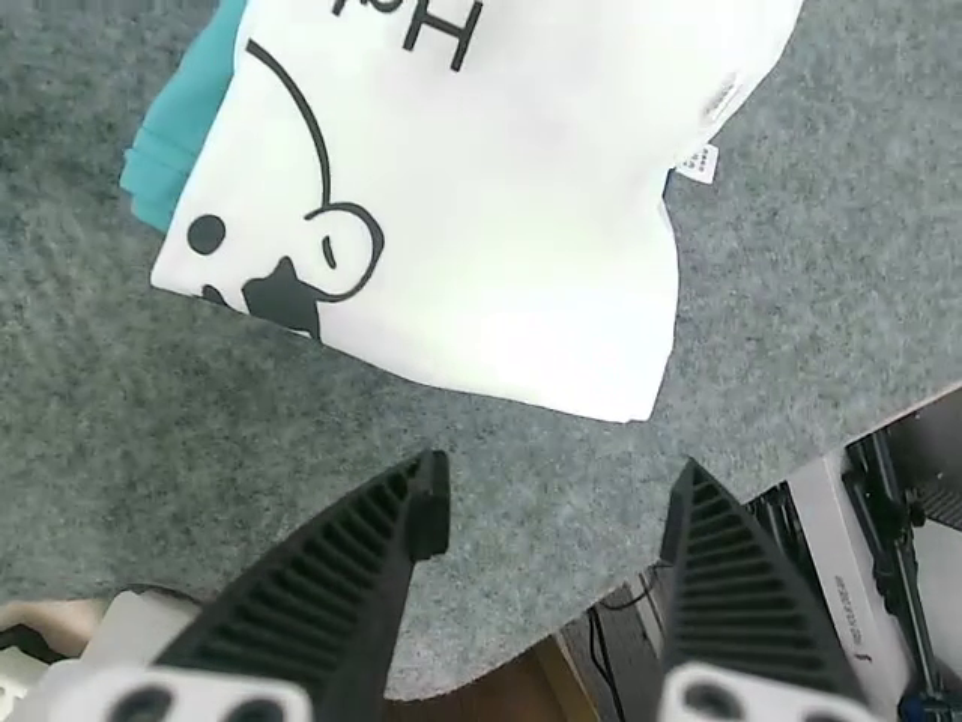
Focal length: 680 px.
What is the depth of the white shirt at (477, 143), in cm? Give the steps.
True size ≈ 12.7 cm
Edges: (237, 56), (666, 212)
Size in the image = √((666 - 237)² + (212 - 56)²) = 456 px
Distance from the camera = focal length · true size / size in the image = 680 · 12.7 / 456 = 18.9 cm
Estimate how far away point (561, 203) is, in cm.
19.0
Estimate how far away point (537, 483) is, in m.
0.272
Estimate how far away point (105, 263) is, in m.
0.234
